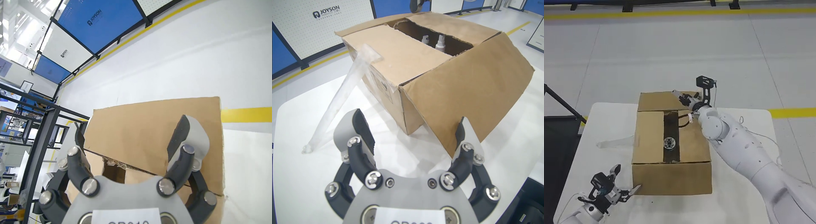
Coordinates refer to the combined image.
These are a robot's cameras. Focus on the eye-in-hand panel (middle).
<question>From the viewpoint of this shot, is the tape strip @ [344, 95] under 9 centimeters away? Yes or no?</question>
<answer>No.</answer>
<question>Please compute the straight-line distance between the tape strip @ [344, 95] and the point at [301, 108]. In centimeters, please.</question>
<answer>Around 26.8 centimeters.</answer>
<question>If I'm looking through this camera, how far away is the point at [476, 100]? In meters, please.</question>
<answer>Around 0.148 meters.</answer>
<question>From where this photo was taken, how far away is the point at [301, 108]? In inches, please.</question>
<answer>Around 12.7 inches.</answer>
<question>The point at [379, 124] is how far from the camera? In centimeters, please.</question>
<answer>Around 27.7 centimeters.</answer>
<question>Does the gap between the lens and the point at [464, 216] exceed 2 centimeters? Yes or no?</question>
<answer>Yes.</answer>
